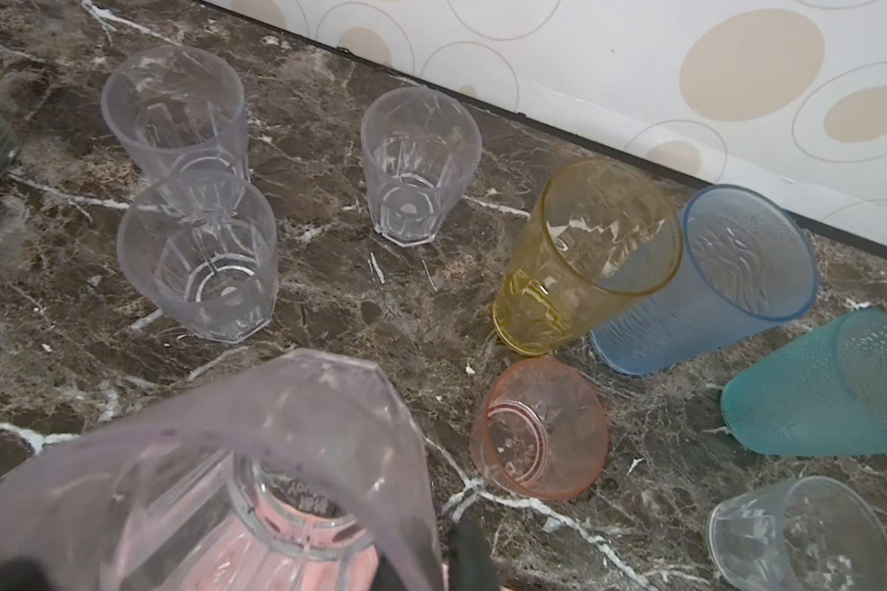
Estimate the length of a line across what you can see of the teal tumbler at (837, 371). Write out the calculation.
Real size ≈ 8.3 cm
Opposite edges: (834, 320), (842, 455)
Size in pixels = √((842 − 834)² + (455 − 320)²) = 135 px
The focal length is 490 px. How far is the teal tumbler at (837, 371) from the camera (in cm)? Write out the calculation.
Distance from the camera = focal length × real size / size in pixels = 490 × 8.3 / 135 = 30.1 cm
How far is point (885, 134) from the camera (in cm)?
43.0
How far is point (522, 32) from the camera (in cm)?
44.6
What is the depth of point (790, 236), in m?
0.290
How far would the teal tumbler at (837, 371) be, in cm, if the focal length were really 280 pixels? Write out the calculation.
Distance from the camera = focal length × real size / size in pixels = 280 × 8.3 / 135 = 17.2 cm
